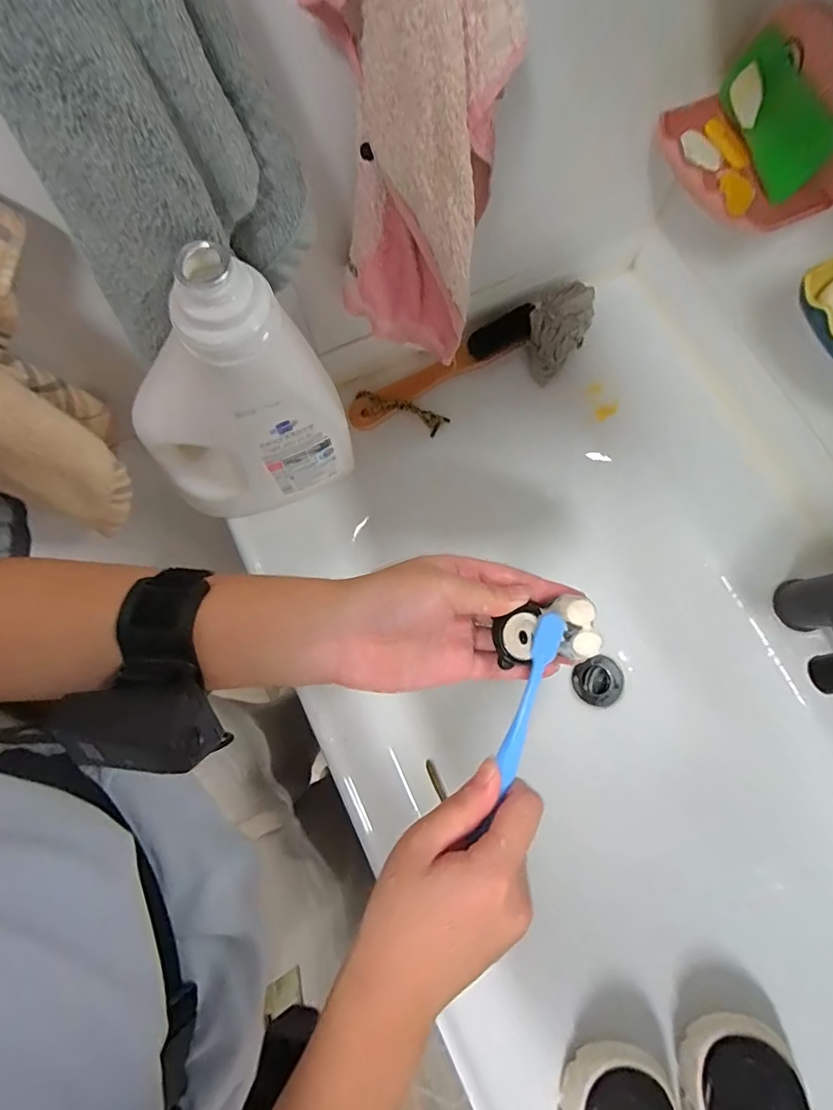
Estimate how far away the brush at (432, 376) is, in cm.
51.7
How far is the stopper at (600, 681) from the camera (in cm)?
61.0
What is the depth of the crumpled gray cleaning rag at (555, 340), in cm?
52.4
